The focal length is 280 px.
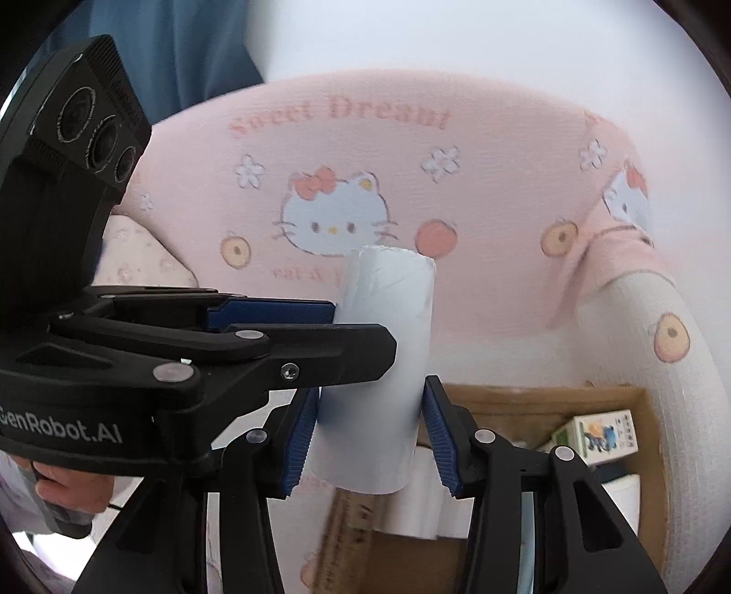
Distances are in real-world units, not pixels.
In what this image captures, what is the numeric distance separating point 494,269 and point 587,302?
163 millimetres

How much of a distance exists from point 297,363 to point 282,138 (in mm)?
411

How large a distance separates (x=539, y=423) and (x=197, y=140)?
631 millimetres

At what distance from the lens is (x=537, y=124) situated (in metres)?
0.286

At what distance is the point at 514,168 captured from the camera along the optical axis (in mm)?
332

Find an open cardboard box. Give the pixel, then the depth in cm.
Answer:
(525, 392), 19.0 cm

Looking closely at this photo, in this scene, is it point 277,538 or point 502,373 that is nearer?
point 277,538

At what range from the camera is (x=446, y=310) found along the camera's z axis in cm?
46.2

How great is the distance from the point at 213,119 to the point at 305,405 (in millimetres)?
490

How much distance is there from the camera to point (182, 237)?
480 millimetres

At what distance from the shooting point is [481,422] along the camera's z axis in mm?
218

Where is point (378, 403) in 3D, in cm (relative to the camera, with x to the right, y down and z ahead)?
(0.4, 3.5, 9.9)

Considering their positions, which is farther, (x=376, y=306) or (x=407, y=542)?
(x=407, y=542)

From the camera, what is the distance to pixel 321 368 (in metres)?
0.078

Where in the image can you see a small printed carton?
(602,432)

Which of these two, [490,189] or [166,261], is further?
[166,261]

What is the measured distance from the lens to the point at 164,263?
0.474 metres

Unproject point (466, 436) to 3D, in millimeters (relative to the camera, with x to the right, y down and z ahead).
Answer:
(30, 40, 77)

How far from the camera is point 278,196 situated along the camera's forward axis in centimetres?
41.6
